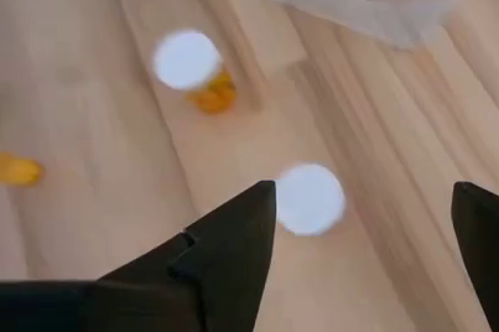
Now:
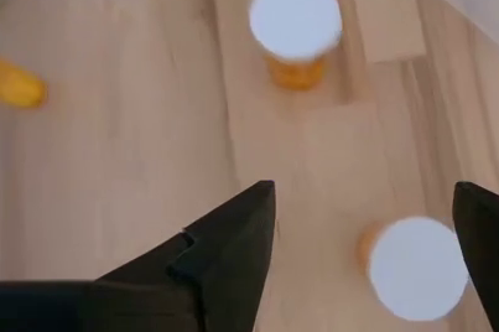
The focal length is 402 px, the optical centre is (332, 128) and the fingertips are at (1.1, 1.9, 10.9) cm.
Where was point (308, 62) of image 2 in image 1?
[203, 89]
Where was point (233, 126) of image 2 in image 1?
[181, 155]
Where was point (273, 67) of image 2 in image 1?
[193, 101]
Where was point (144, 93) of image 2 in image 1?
[111, 151]
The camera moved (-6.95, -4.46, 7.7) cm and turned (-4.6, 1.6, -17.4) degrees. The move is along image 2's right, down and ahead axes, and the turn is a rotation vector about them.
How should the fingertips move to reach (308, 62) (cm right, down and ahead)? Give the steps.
Same point in image 1: (203, 89)
Lens distortion: small
Corrected for the turn = (203, 89) rotated by (4.6, -1.6, 17.4) degrees = (212, 16)
Disparity in x = 212 - 308 = -96 px
Pixels from centre = 212 - 332 = -120 px
Depth = (focal length · move right - pixels from centre · move ahead) / disparity = (402 · (-6.95) - (-120) · 7.7) / (-96) = (-2793.9 - (-924)) / (-96) = -1869.9 / (-96) = 19.5 cm
Right of the camera = (x - centre x) · depth / focal length = (308 - 332) · 19.5 / 402 = -1.2 cm
Down from the camera = (y - centre y) · depth / focal length = (62 - 128) · 19.5 / 402 = -3.2 cm
Offset = (right, down, depth) - fingertips = (-1.2, -3.2, 19.5) - (1.1, 1.9, 10.9) = (-2.3, -5.1, 8.6) cm
Is that point where the fingertips would close? no
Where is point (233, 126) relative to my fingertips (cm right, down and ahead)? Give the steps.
Same point in image 1: (181, 155)
Lens distortion: small
Corrected for the turn = (181, 155) rotated by (4.6, -1.6, 17.4) degrees = (172, 75)
Disparity in x = 172 - 233 = -61 px
Pixels from centre = 172 - 332 = -160 px
Depth = (focal length · move right - pixels from centre · move ahead) / disparity = (402 · (-6.95) - (-160) · 7.7) / (-61) = (-2793.9 - (-1232)) / (-61) = -1561.9 / (-61) = 25.6 cm
Right of the camera = (x - centre x) · depth / focal length = (233 - 332) · 25.6 / 402 = -6.3 cm
Down from the camera = (y - centre y) · depth / focal length = (126 - 128) · 25.6 / 402 = -0.1 cm
Offset = (right, down, depth) - fingertips = (-6.3, -0.1, 25.6) - (1.1, 1.9, 10.9) = (-7.4, -2.0, 14.7) cm
Is that point where the fingertips would close? no
